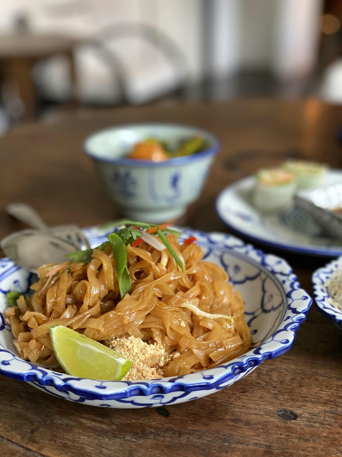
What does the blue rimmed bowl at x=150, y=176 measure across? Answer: 117 mm
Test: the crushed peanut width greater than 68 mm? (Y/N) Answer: N
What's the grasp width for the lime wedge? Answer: 23 mm
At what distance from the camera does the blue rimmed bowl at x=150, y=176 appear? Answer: 682 mm
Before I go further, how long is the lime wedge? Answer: 50 mm
